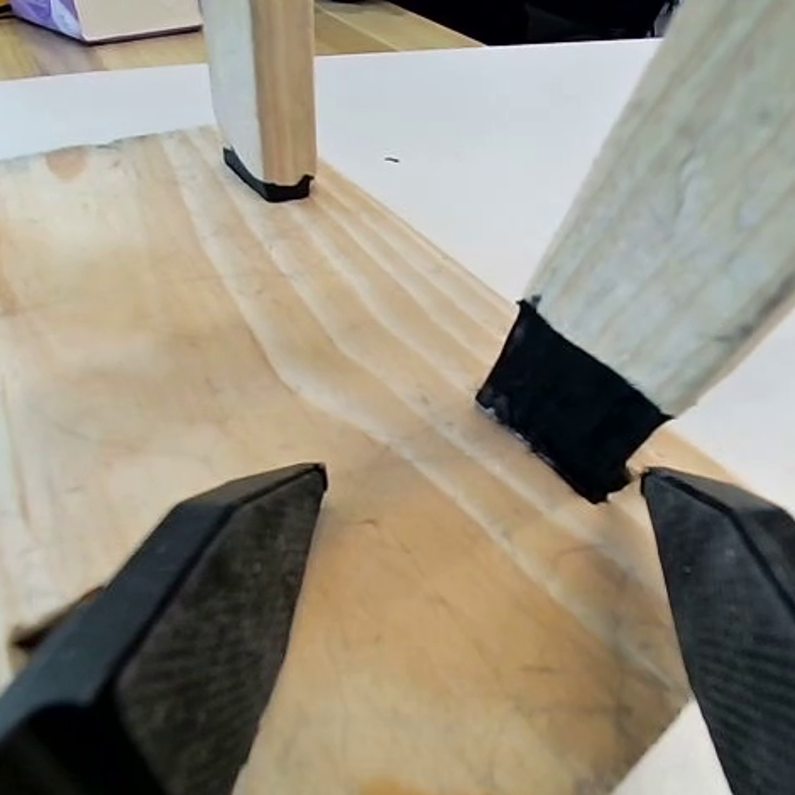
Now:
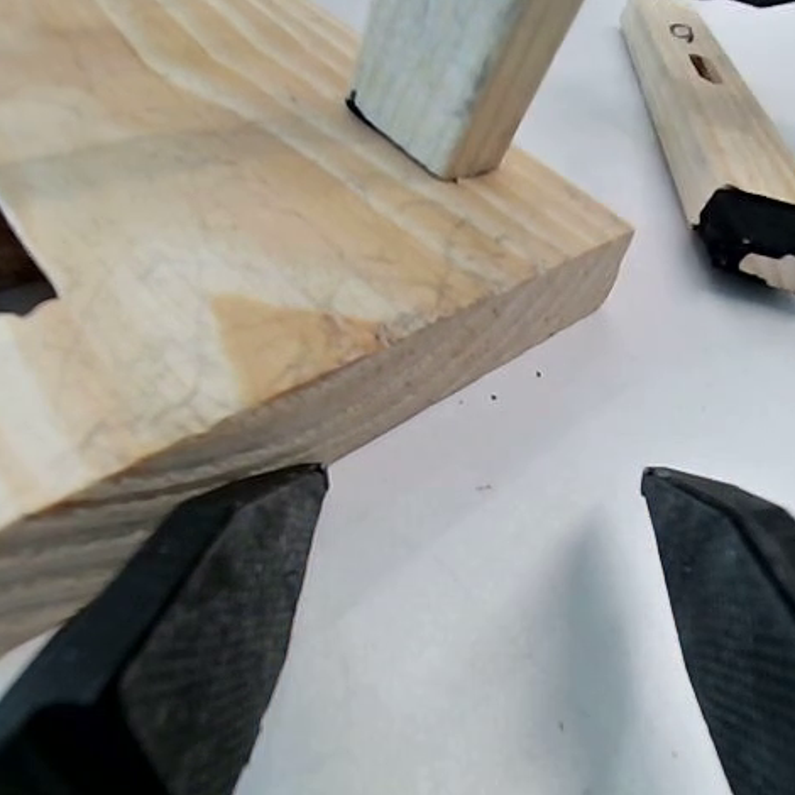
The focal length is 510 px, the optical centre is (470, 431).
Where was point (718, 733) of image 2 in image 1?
on the gripper
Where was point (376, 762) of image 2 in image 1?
out of view
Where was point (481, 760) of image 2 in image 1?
out of view
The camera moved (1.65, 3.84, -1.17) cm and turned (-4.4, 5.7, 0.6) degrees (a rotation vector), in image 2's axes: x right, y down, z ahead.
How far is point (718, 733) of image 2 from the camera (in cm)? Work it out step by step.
In image 1: it moves with the camera, so can't triangulate
Depth by eye: about 7.0 cm
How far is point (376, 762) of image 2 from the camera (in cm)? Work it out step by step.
In image 1: out of view, so can't triangulate
Depth by eye: about 8.7 cm
